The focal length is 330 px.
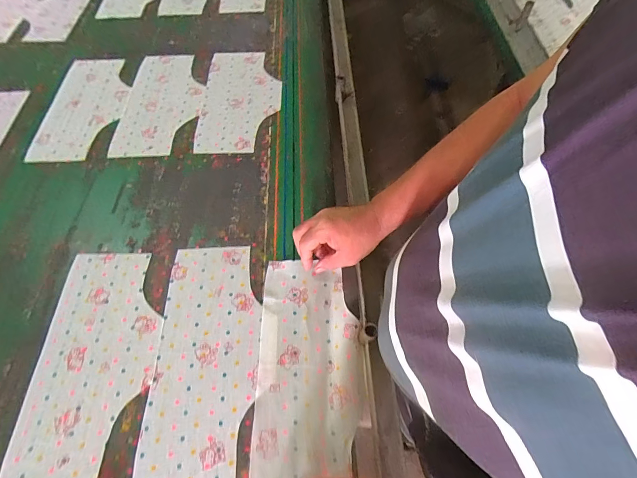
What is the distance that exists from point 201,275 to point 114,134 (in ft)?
1.296

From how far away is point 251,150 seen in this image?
664 millimetres

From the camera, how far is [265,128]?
2.262 feet

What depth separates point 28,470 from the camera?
0.415 m

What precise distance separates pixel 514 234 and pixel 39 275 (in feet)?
2.205

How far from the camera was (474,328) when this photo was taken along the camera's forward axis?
10.12 inches

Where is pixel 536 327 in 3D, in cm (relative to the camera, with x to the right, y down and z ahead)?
(13.7, 5.6, 21.0)

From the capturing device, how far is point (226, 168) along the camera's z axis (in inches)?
25.29

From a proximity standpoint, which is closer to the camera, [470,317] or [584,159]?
[584,159]

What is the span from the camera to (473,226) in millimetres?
287

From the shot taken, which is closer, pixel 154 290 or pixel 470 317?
pixel 470 317

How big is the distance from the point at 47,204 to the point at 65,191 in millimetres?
37

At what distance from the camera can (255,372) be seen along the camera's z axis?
1.520 ft

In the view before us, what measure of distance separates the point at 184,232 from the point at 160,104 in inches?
13.64

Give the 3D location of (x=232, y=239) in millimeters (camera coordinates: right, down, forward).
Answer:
(-147, 1, 565)

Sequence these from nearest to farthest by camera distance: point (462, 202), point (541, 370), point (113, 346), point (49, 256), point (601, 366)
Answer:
point (601, 366) → point (541, 370) → point (462, 202) → point (113, 346) → point (49, 256)

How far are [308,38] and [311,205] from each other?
56.7cm

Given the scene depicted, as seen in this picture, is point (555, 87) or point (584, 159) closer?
point (584, 159)

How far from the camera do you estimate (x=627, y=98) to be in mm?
184

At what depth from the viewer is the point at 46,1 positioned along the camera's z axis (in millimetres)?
967

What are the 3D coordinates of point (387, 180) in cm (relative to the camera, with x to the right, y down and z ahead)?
(41.1, -35.1, 199.1)

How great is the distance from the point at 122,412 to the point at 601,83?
1.953 feet

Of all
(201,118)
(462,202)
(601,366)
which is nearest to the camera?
(601,366)
